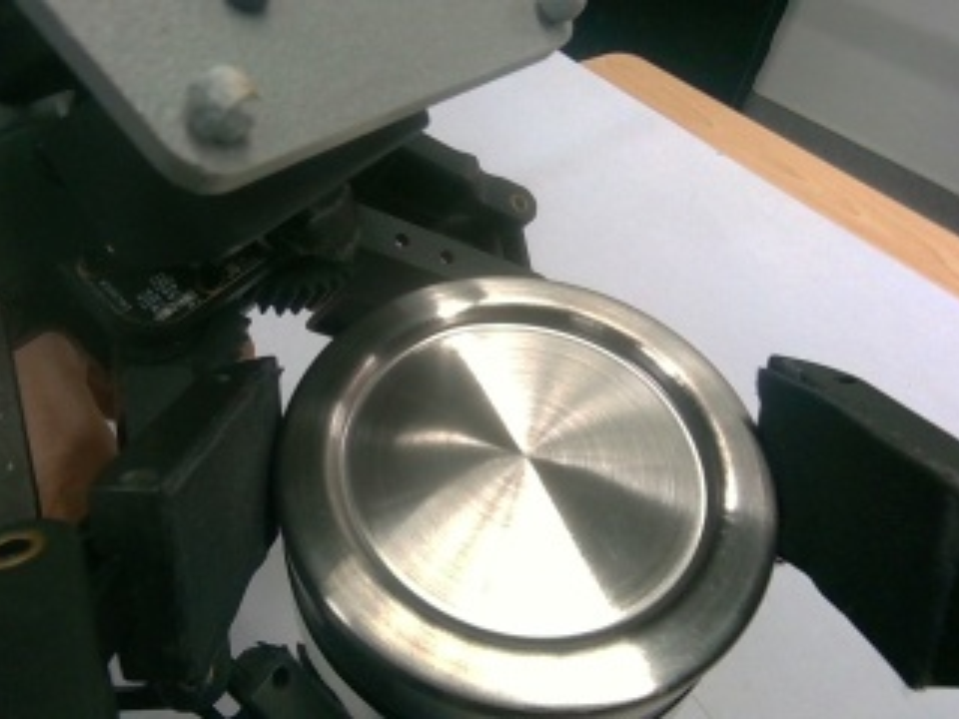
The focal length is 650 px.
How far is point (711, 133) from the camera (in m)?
0.526
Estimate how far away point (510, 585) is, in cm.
7.2
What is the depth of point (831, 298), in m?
0.381
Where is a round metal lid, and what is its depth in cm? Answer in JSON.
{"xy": [525, 486], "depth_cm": 7.9}
